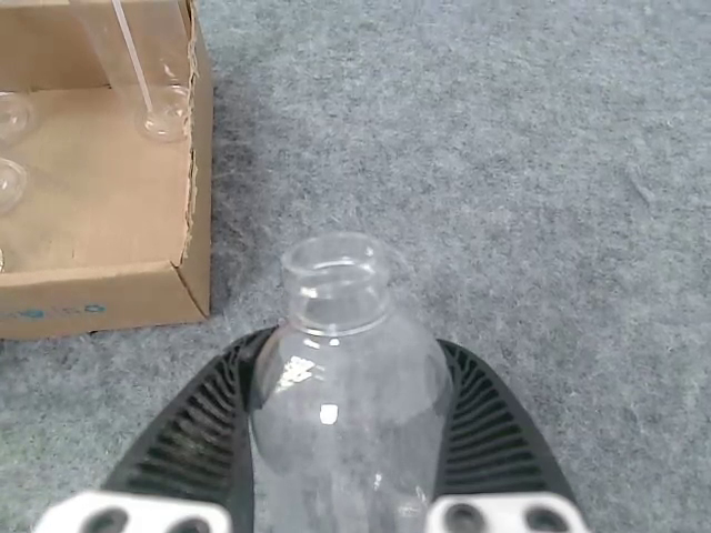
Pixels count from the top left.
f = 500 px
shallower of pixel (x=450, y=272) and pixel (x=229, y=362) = pixel (x=229, y=362)
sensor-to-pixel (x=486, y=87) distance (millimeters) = 294
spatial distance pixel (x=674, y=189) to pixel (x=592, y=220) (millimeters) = 50
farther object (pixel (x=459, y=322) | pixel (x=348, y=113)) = pixel (x=348, y=113)
